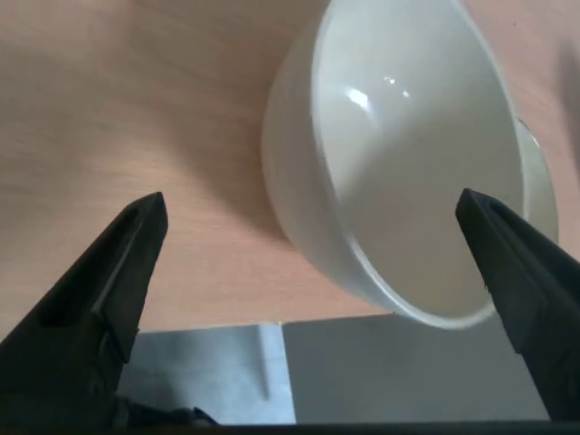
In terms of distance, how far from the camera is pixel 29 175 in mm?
115

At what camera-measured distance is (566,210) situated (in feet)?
1.52

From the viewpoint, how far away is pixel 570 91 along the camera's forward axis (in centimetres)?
53.9

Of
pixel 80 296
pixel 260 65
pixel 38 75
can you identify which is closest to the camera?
pixel 80 296

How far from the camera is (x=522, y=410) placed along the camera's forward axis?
1.757 feet

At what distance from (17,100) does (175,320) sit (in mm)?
85

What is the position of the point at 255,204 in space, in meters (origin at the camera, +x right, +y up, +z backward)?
(-0.015, 0.005, -0.167)

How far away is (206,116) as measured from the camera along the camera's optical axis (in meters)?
0.16

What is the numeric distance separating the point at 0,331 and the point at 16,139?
55 mm

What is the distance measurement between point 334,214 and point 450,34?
115 millimetres

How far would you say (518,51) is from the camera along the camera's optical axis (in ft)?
1.44

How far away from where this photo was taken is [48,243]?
115 mm

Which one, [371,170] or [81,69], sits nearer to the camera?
[81,69]

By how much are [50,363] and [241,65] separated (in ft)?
0.47

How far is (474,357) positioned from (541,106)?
0.36 meters

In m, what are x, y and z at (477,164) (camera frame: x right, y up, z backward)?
(0.094, 0.026, -0.199)

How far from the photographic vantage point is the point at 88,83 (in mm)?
131

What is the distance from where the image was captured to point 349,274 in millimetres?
130

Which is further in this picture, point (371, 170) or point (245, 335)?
point (245, 335)

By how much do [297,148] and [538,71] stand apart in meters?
0.47

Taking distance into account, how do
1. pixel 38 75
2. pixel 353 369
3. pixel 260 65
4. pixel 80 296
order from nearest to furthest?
pixel 80 296 < pixel 38 75 < pixel 260 65 < pixel 353 369

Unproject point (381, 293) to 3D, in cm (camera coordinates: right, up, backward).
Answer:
(2.9, -2.4, -12.4)
